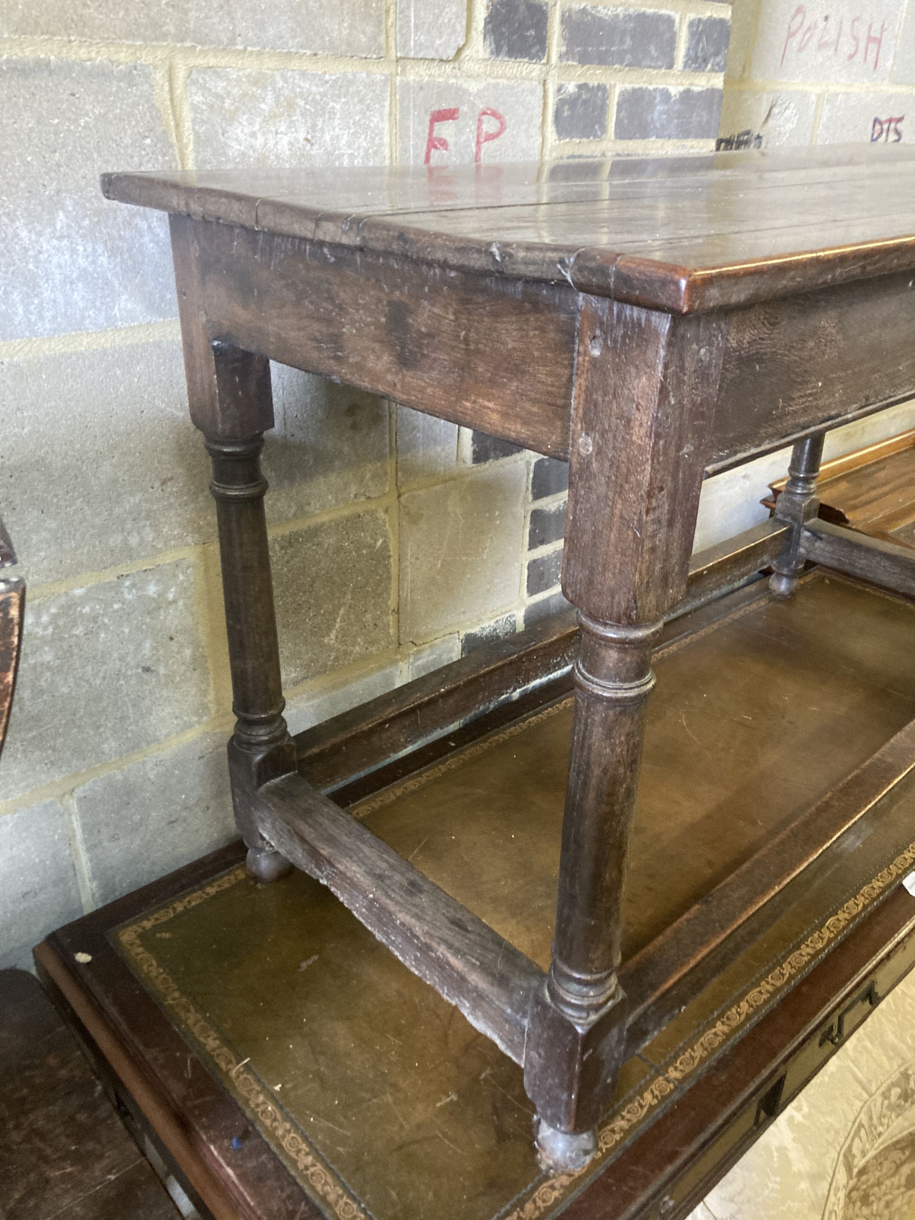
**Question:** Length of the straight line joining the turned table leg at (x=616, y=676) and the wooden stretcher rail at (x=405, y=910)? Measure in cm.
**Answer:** ~40 centimetres

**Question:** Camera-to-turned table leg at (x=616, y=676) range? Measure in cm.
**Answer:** The depth is 118 centimetres.

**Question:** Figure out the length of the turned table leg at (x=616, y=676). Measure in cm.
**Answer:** My estimate is 68 centimetres.

